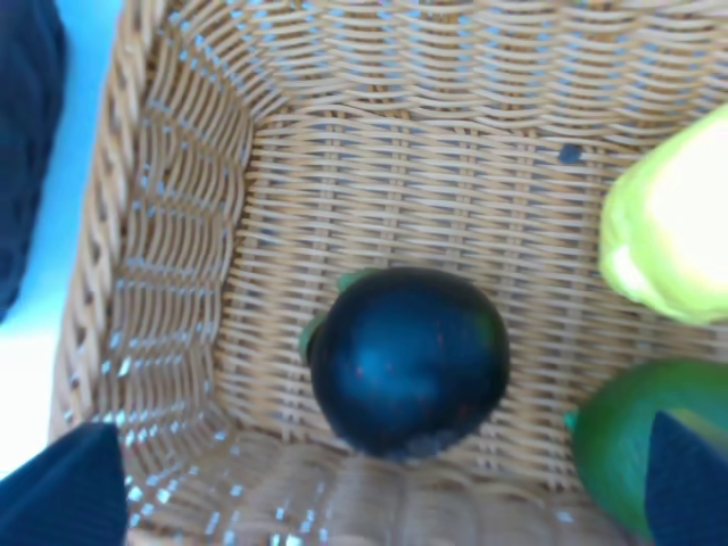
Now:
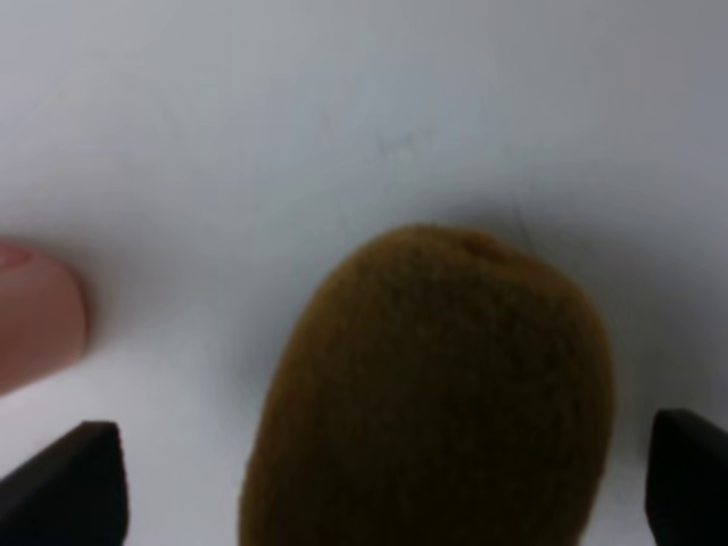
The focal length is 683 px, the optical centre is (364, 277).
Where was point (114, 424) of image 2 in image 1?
on the gripper
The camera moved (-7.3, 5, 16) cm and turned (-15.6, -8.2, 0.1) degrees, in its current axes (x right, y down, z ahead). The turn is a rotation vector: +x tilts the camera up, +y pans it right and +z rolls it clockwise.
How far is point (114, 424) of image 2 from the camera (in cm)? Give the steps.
Match in image 1: it moves with the camera, so can't triangulate
Depth ≈ 11.7 cm
